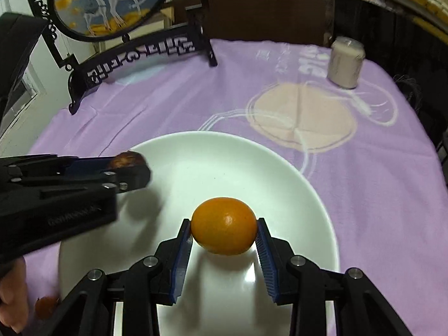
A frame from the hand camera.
**Question:** With depth measured from the camera, does `depth(the dark fruit at pixel (128, 159)) < depth(the orange fruit at pixel (223, 225))` hold?
**Answer:** no

**Question:** If you covered the left half of this photo with your hand, would most of the dark fruit at pixel (128, 159) still be visible?
**Answer:** no

**Question:** Which way does the dark fruit at pixel (128, 159) travel if it's shoved outward, away from the photo's middle, right or left?
**Answer:** left

